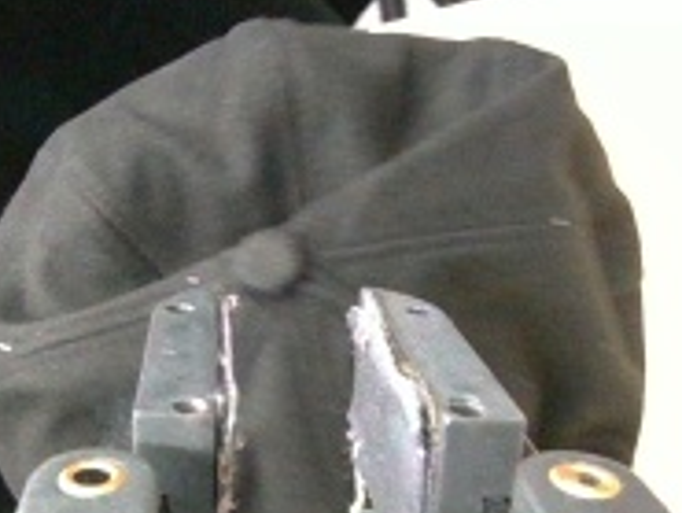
closer to camera (point 27,68 vs point 470,31)	point 470,31
closer to camera (point 595,71 vs point 101,507)	point 101,507
closer to camera (point 669,367 vs point 1,9)	point 669,367
camera range to point 49,116	1208 millimeters
estimated 3D distance, point 595,71 to point 27,68	919 millimeters
point 101,507 ↔ point 669,367 distance	380 millimeters
